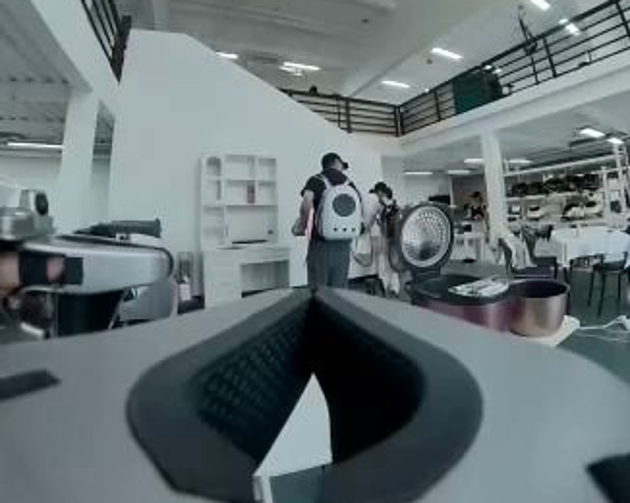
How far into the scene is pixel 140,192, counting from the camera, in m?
The camera is 3.206 meters from pixel 140,192.
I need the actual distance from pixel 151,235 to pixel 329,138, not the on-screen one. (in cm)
Best guess: 283.2 centimeters.
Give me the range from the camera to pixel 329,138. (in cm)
Approximately 408.7 centimeters.
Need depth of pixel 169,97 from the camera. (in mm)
The camera is 3136 millimeters from pixel 169,97.
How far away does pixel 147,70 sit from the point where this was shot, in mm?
That's 2976 millimeters.
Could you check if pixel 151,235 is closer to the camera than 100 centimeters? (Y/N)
N
